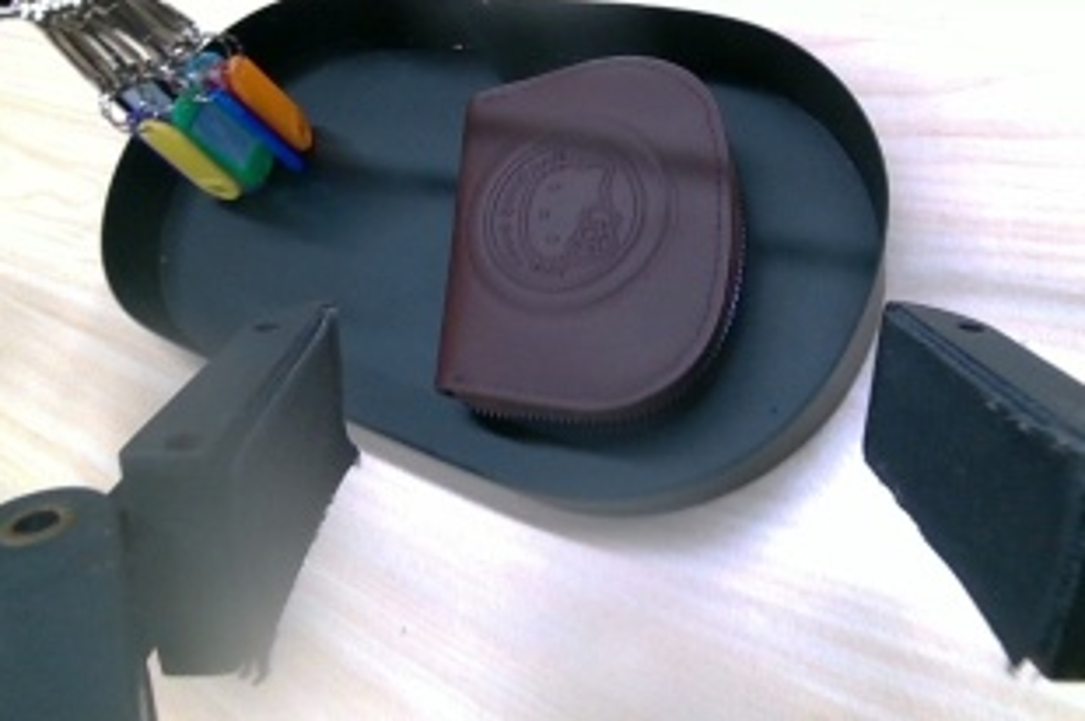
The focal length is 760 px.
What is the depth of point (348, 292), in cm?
27.8
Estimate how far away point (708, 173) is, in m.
0.209
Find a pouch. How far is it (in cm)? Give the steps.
Position in the image: (593, 239)
Endpoints: (577, 430), (618, 57)
Size in pixels = √((618 - 577)² + (430 - 57)²) = 375 px
True size ≈ 11.2 cm
Distance = focal length · true size / size in pixels = 760 · 11.2 / 375 = 22.7 cm
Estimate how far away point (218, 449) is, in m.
0.067
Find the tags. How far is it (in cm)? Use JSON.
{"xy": [218, 127], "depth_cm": 28.9}
